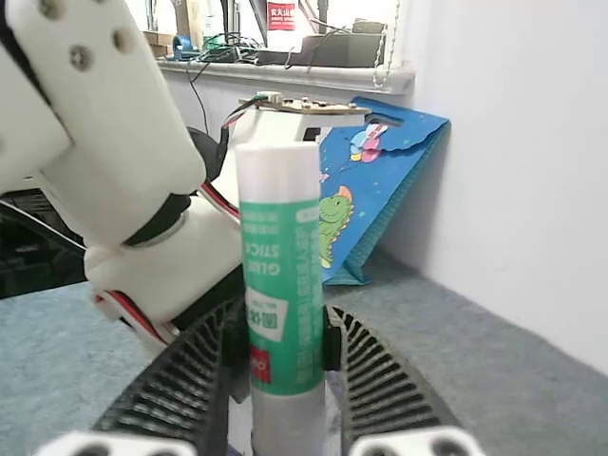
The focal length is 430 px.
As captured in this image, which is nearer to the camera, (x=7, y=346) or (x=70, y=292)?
(x=7, y=346)

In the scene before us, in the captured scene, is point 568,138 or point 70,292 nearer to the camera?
point 568,138

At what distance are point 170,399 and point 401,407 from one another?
0.046m

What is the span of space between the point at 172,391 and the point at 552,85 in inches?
17.93

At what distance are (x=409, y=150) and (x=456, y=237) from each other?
12.4 centimetres

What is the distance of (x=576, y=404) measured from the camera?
37.6 centimetres

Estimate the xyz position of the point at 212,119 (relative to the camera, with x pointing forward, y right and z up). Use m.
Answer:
(1.064, -0.250, 0.271)

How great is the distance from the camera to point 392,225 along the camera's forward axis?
2.067ft

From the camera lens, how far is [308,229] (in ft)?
0.361

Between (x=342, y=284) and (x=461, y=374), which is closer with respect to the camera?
(x=461, y=374)

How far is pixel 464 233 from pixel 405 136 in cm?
14.1

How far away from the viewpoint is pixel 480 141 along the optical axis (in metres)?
0.491

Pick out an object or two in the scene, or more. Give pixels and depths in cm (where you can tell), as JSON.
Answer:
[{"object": "window ledge", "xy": [285, 74]}, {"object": "blue paper bag", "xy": [365, 205], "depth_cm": 53.3}]

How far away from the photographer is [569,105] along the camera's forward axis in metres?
0.408

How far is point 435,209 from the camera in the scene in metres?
0.560

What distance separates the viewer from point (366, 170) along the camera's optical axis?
0.552m

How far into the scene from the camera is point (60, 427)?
1.106ft

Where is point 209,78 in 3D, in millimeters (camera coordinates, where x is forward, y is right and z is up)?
(1031, -249, 361)
